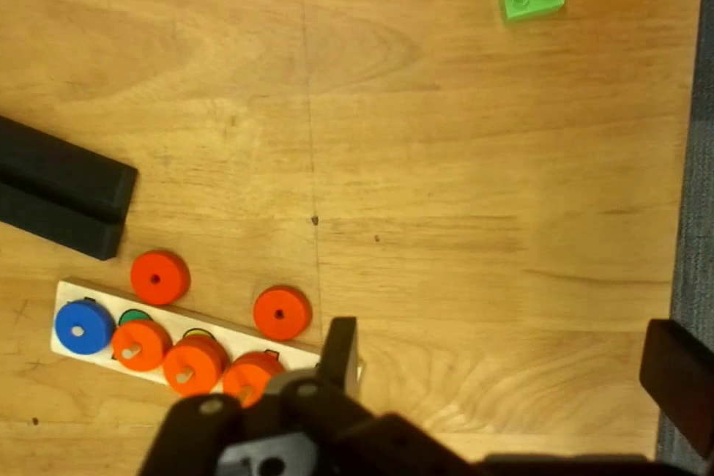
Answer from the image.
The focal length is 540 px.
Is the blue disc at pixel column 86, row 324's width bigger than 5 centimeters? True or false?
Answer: false
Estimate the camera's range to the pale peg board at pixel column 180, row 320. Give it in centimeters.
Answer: approximately 36.6 centimeters
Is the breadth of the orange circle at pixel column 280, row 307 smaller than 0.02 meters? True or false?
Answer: false
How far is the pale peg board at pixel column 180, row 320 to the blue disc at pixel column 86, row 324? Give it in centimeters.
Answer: approximately 5.9 centimeters
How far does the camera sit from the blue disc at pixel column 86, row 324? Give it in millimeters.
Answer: approximately 356 millimeters
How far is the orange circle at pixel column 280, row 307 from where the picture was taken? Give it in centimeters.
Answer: approximately 35.6 centimeters
